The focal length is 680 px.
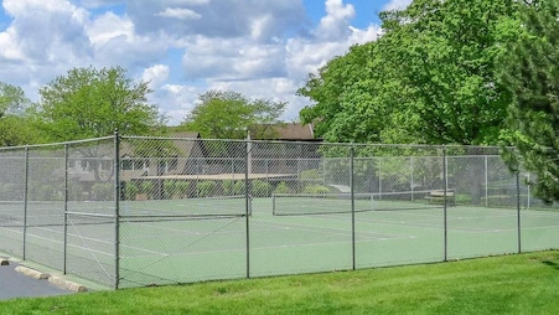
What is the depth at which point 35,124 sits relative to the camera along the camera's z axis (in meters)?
49.5

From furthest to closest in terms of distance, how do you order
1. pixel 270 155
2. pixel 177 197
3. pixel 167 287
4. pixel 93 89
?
pixel 93 89
pixel 270 155
pixel 177 197
pixel 167 287

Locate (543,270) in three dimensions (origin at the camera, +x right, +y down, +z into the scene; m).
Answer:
(4.76, 2.05, 12.38)

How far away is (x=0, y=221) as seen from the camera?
744 inches

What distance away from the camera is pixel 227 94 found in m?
67.9

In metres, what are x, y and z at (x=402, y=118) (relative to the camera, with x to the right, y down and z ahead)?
(5.90, -1.88, 33.04)

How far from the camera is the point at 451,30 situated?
3022 cm

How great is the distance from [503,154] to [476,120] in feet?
59.1

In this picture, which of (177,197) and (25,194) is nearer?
(25,194)

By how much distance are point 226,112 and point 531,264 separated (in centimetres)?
5376

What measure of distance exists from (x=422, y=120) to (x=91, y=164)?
59.2 ft

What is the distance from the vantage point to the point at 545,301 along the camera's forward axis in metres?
9.74

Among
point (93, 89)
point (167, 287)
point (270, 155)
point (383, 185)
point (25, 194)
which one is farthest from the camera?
point (93, 89)

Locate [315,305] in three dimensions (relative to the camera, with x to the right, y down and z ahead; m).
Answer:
(0.49, 2.03, 9.34)

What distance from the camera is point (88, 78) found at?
165 ft

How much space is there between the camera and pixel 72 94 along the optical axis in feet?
161

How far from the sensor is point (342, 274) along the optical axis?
476 inches

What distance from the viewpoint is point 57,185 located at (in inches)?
712

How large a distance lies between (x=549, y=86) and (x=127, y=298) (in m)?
7.91

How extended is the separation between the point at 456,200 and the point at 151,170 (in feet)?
33.2

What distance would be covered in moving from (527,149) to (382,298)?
14.2 feet

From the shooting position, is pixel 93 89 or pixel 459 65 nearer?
pixel 459 65

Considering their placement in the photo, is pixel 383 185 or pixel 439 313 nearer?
pixel 439 313
